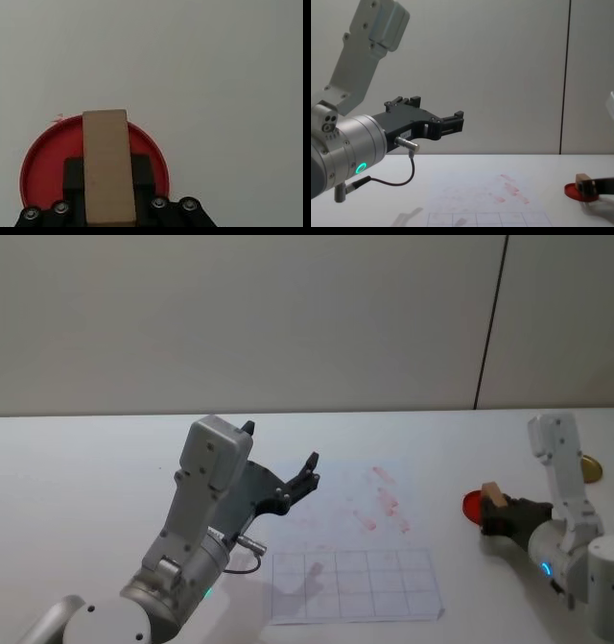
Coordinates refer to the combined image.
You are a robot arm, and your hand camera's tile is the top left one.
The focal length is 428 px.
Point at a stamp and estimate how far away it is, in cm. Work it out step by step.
Pixel: (108, 173)
Edges: (83, 177), (131, 173)
Apparent size = √((131 − 83)² + (177 − 173)²) = 48 px
Physical size ≈ 1.8 cm
Depth = focal length × physical size ÷ apparent size = 428 × 1.8 ÷ 48 = 16.1 cm
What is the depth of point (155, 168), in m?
0.189
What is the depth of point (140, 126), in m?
0.209
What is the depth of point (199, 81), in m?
0.226
